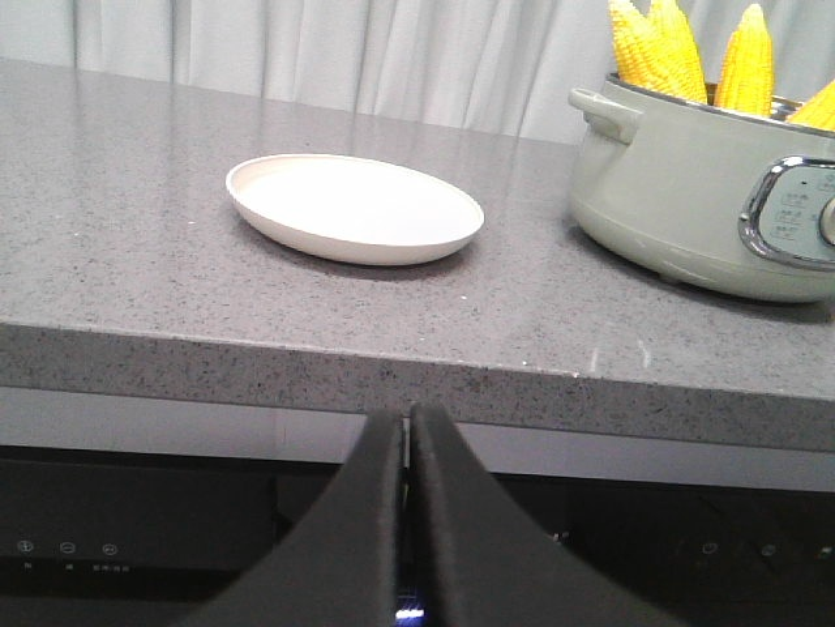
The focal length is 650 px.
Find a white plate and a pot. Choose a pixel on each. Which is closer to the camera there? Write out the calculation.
White plate: at (352, 209), depth ≈ 52.4 cm
Pot: at (711, 196), depth ≈ 45.0 cm
Comparison: 45.0 < 52.4
Closer to the camera: pot
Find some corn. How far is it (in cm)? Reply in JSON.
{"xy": [746, 84], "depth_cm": 57.8}
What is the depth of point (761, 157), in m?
0.432
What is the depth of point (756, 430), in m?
0.394
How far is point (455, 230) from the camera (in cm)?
50.2
